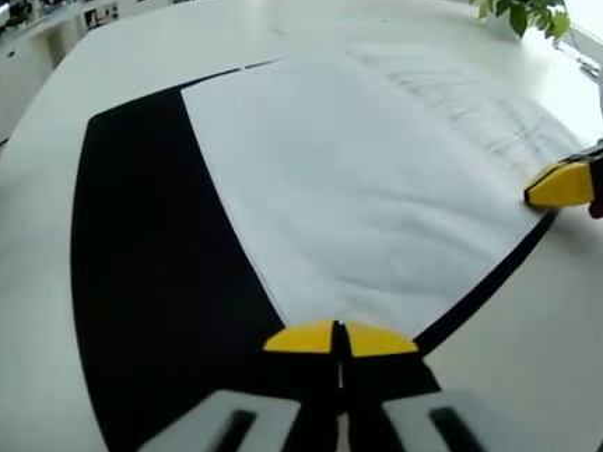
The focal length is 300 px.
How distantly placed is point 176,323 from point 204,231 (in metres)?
0.06

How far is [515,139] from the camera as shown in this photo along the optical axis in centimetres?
20.7

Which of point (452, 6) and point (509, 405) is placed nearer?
point (509, 405)

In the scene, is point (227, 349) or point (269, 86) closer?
point (227, 349)

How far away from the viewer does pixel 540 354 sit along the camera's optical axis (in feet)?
0.35

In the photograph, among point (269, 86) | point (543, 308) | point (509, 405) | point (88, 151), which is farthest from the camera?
point (269, 86)

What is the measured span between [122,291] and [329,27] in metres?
0.49

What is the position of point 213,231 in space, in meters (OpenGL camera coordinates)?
(-0.049, -0.004, -0.160)

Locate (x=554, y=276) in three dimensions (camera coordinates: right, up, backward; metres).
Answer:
(0.158, -0.039, -0.134)

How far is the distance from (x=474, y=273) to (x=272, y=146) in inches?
6.13

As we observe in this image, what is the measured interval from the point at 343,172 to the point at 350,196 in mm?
21

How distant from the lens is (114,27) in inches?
22.03

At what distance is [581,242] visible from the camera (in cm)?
14.8

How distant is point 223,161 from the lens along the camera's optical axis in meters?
0.20

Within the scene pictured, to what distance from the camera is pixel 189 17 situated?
51.2 cm

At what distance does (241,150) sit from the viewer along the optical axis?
0.661 feet

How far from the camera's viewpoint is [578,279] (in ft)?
0.43
